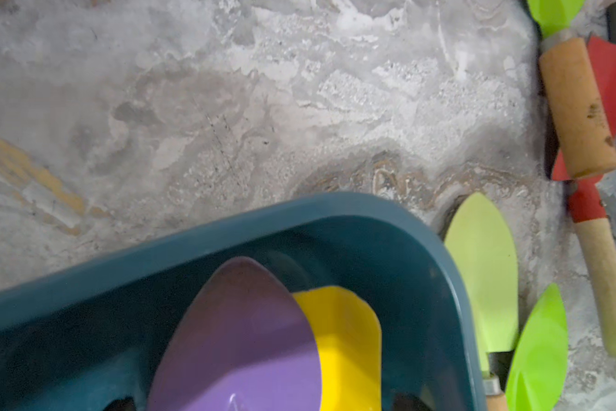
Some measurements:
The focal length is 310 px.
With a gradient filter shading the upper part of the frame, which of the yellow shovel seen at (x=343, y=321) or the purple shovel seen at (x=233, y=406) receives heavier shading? The yellow shovel.
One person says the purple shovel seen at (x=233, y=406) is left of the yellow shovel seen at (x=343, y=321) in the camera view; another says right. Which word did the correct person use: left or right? Left.
